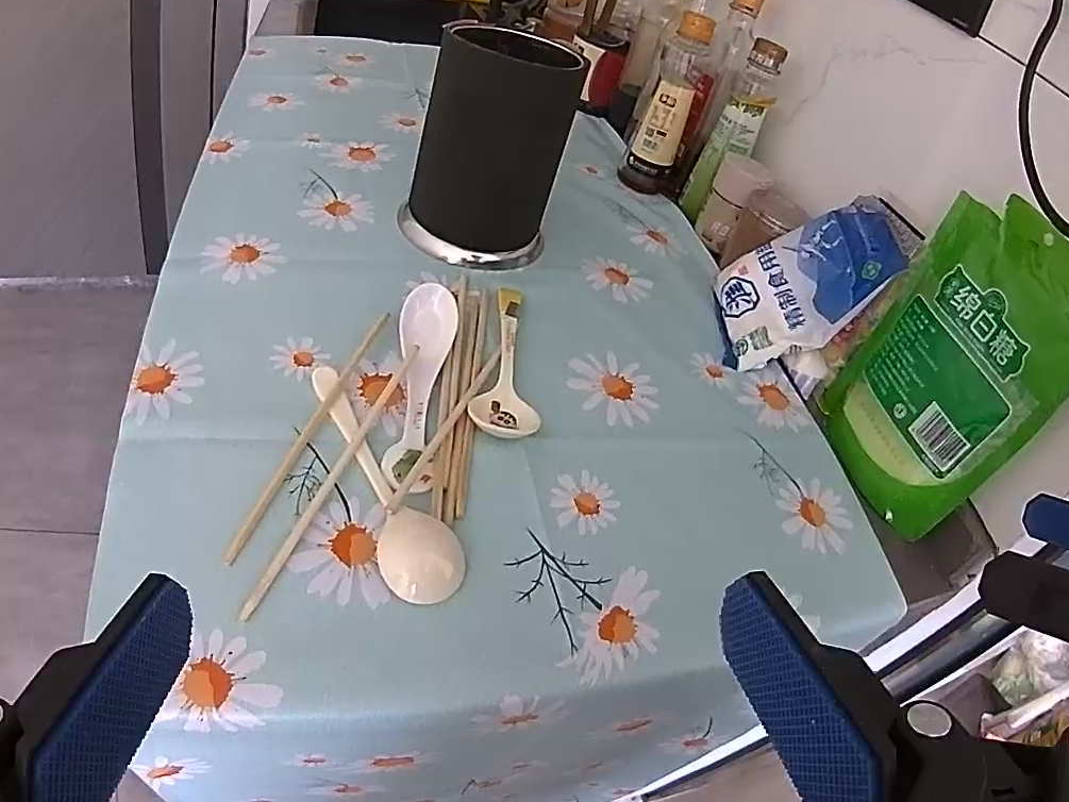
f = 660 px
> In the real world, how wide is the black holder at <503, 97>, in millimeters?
102 millimeters
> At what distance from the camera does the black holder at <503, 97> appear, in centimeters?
40.5 centimeters
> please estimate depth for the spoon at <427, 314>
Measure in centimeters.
41.4 centimeters
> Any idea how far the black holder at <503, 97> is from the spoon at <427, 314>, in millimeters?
155 millimeters
